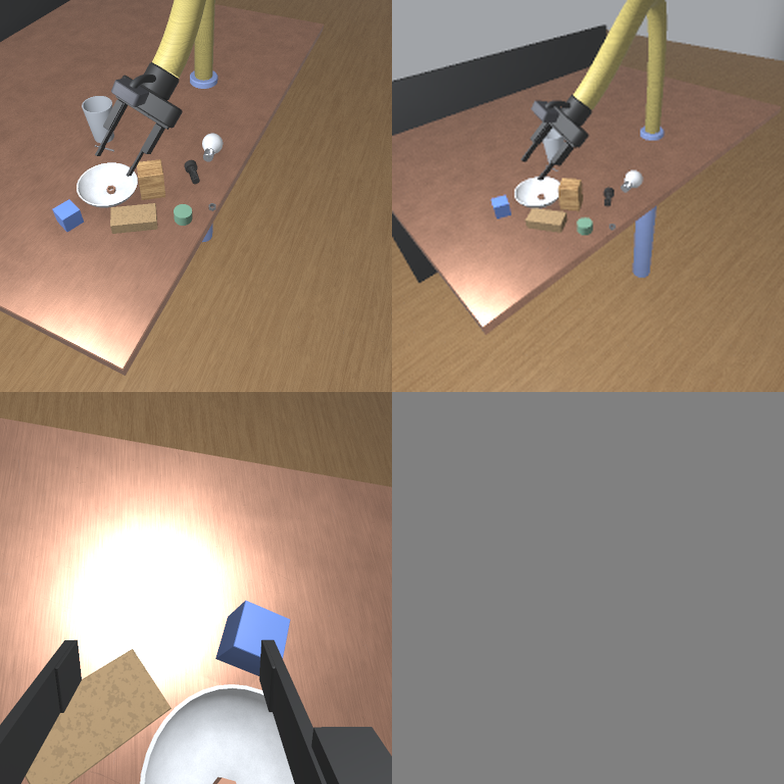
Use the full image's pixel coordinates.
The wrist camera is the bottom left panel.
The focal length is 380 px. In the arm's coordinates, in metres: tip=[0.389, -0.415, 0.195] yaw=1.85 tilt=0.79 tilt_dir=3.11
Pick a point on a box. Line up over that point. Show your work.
Box: at (99, 720)
Where the gripper would land, going straight down: (123, 706)
Offset right in the picture ~ -0.016 m
Offset up in the picture ~ -0.010 m
Picture right, in the arm's axes = (cos(yaw), sin(yaw)) = (cos(1.85), sin(1.85)) = (-0.276, 0.961)
Picture up, in the arm's axes = (-sin(yaw), cos(yaw)) = (-0.961, -0.276)
Move = offset right * picture right + offset up * picture up = -0.016 * (-0.276, 0.961) + (-0.010) * (-0.961, -0.276) = (0.014, -0.013) m
New position = tip + move = (0.389, -0.415) + (0.014, -0.013) = (0.403, -0.428) m
Length of the move = sqrt(0.014**2 + (-0.013)**2) = 0.019 m
Lined up before the move (within 0.02 m)? 0.019 < 0.02, so yes
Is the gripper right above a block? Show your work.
Block: at (249, 636)
Where the gripper would land, going straight down: (123, 706)
Offset right in the picture ~ 0.094 m
Offset up in the picture ~ 0.056 m
Picture right, in the arm's axes = (cos(yaw), sin(yaw)) = (cos(1.85), sin(1.85)) = (-0.276, 0.961)
Picture up, in the arm's axes = (-sin(yaw), cos(yaw)) = (-0.961, -0.276)
Move = offset right * picture right + offset up * picture up = 0.094 * (-0.276, 0.961) + 0.056 * (-0.961, -0.276) = (-0.080, 0.075) m
New position = tip + move = (0.389, -0.415) + (-0.080, 0.075) = (0.309, -0.340) m
Length of the move = sqrt((-0.080)**2 + 0.075**2) = 0.110 m
Lined up (within 0.02 m)? 0.110 >= 0.02, so no
